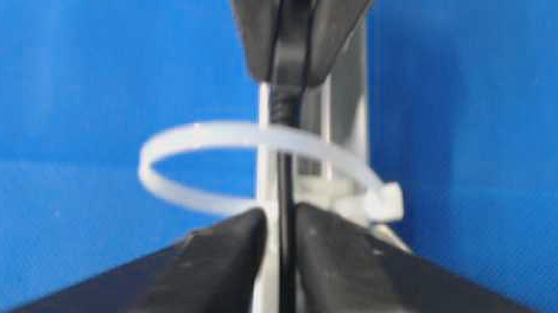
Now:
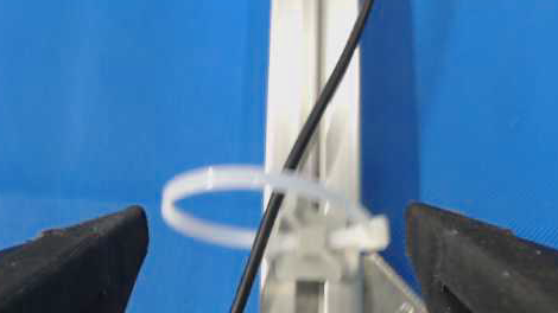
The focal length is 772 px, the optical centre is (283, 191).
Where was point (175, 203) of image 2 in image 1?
[154, 165]
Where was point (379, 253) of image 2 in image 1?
[388, 224]
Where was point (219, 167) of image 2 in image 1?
[206, 125]
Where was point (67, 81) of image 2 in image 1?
[36, 30]
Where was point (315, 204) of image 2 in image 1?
[317, 167]
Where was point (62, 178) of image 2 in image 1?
[31, 139]
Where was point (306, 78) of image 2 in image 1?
hidden
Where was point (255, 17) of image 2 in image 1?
out of view
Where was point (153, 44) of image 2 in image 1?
out of view
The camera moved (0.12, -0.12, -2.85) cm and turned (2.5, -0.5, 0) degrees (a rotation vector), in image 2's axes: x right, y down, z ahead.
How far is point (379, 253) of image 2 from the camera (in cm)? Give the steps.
Match in image 1: (388, 224)
Lens distortion: small
Corrected for the turn = (388, 224) rotated by (-2.5, 0.5, 0) degrees = (395, 258)
Disparity in x = 395 - 379 = 16 px
Pixels from centre = 395 - 283 = 112 px
Depth = (focal length * move right - pixels from centre * move ahead) / disparity = (772 * 0.12 - 112 * (-2.85)) / 16 = (92.64 - (-319.2)) / 16 = 411.84 / 16 = 25.7 cm
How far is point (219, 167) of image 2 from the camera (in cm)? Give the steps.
Match in image 1: (206, 125)
Lens distortion: small
Corrected for the turn = (206, 125) rotated by (-2.5, 0.5, 0) degrees = (213, 159)
Disparity in y = 159 - 167 = -8 px, too small to triangulate
Depth ≈ 26.7 cm
